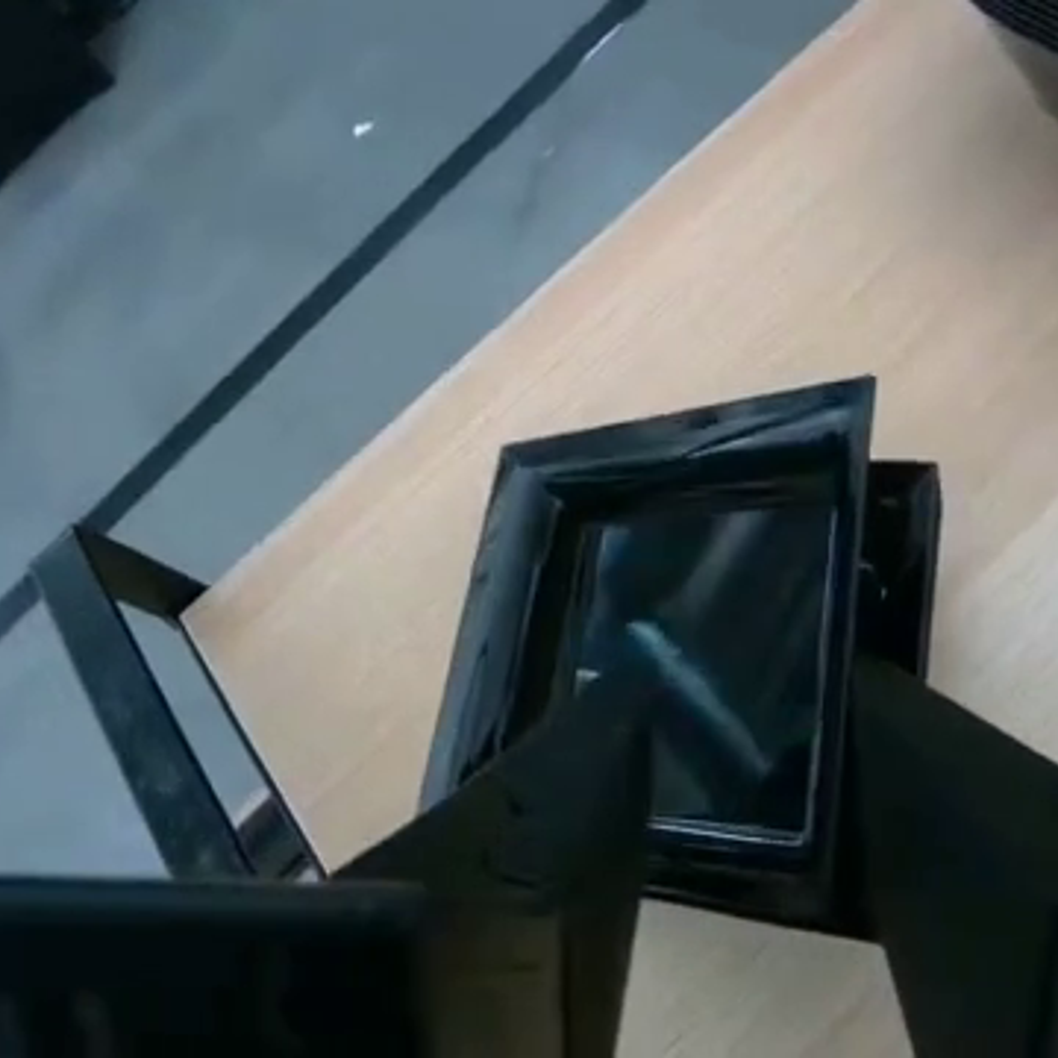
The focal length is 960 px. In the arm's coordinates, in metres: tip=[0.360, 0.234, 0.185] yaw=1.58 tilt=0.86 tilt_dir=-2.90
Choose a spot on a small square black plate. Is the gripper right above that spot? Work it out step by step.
Small square black plate: at (695, 636)
Spot straight below the gripper: (732, 704)
Offset right in the image ≈ -0.005 m
Offset up in the image ≈ 0.009 m
Image right, in the arm's axes = (cos(yaw), sin(yaw)) = (cos(1.58), sin(1.58)) = (-0.009, 1.000)
Image up, in the arm's axes = (-sin(yaw), cos(yaw)) = (-1.000, -0.009)
Move = offset right * image right + offset up * image up = -0.005 * (-0.009, 1.000) + 0.009 * (-1.000, -0.009) = (-0.009, -0.005) m
Goal = tip + move = (0.360, 0.234) + (-0.009, -0.005) = (0.351, 0.229) m
Distance to move = sqrt((-0.009)^2 + (-0.005)^2) = 0.010 m
Lined up (within 0.02 m)? 0.010 < 0.02, so yes
